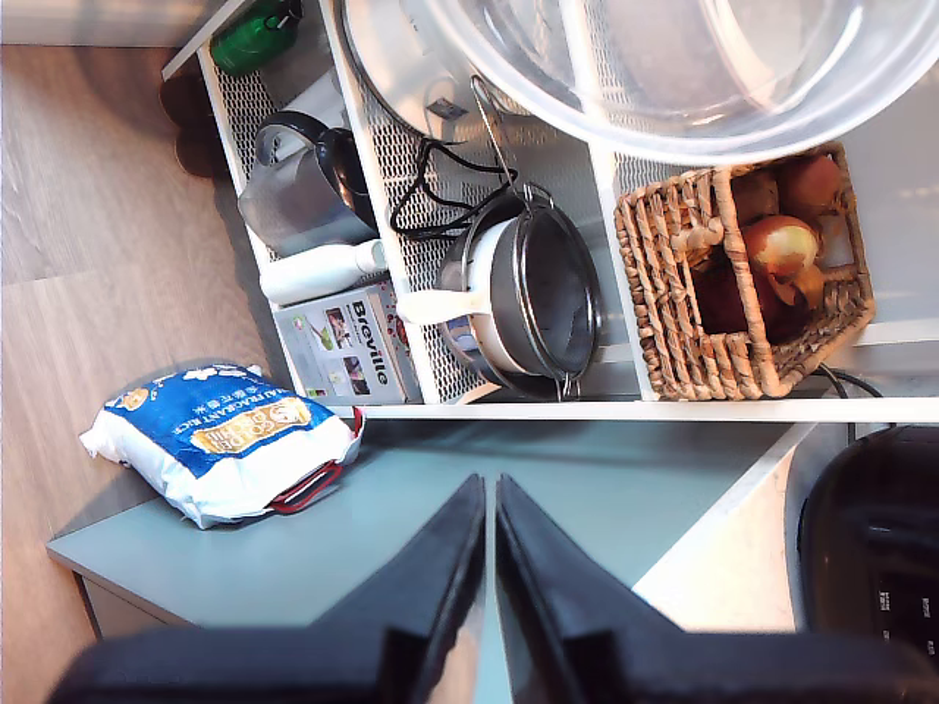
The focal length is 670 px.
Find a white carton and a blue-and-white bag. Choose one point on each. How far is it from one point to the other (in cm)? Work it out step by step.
White carton: pixel (346, 349), depth ≈ 100.1 cm
Blue-and-white bag: pixel (220, 439), depth ≈ 93.6 cm
Offset across the image ≈ 20.6 cm
Depth offset = 100.1 − 93.6 = 6.5 cm
Straight-line distance = √(offset across the image² + depth offset²) = √(20.6² + 6.5²) = 21.6 cm
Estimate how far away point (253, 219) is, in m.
1.080
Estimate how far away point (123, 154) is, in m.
1.127
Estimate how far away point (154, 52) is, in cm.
117.6
